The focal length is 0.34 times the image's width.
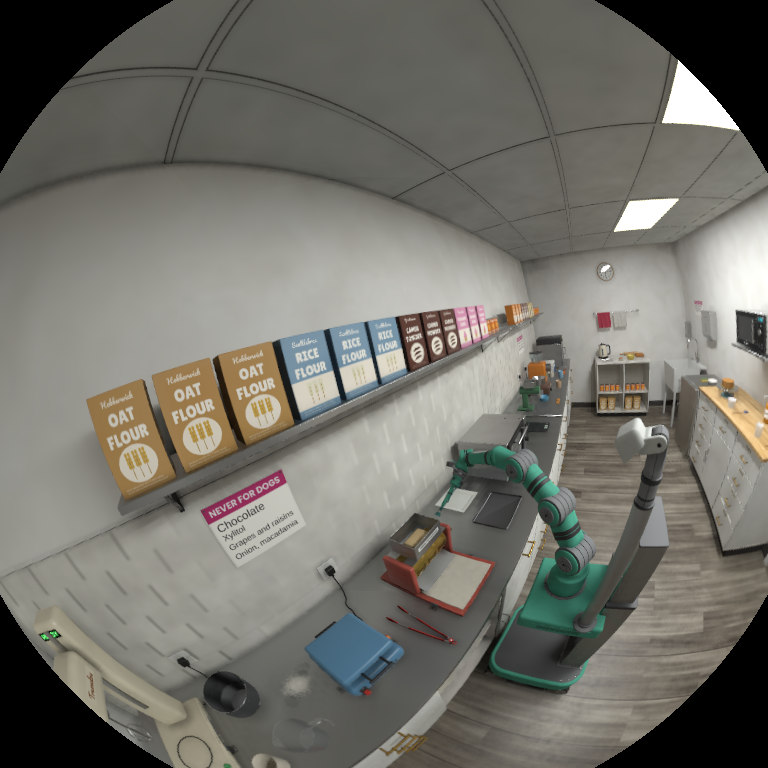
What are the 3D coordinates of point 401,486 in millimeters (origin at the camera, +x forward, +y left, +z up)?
(1218, -85, -499)

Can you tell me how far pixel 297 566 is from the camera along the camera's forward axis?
2.541ft

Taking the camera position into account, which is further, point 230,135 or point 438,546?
point 438,546

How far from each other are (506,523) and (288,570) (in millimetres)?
986

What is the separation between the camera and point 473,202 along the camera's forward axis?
1.411m

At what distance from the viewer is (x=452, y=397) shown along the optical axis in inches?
63.17

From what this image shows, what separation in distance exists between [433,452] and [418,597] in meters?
0.799

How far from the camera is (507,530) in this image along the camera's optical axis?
1.011 m

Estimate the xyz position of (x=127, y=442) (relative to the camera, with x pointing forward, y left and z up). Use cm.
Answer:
(31.2, 47.0, -10.7)

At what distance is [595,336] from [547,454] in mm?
3199

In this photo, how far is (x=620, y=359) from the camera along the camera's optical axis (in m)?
2.788

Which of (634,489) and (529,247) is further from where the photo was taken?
(529,247)

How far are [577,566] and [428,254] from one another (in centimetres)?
171.0

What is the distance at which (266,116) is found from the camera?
0.439 meters

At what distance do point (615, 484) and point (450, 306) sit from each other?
98.74 inches

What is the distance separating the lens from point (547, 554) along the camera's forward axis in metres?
1.511

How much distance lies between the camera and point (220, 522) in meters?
0.602

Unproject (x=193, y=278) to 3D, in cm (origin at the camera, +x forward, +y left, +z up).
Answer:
(57.9, 54.8, 30.4)

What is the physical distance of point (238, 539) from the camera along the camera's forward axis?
634 mm

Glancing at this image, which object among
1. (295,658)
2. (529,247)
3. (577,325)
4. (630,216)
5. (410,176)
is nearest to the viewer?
(295,658)

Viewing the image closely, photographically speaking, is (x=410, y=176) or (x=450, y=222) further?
(x=450, y=222)

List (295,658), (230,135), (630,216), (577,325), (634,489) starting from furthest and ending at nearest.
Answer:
(577,325) > (634,489) > (630,216) > (295,658) > (230,135)

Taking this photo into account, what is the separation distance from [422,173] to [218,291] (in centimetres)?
109.1
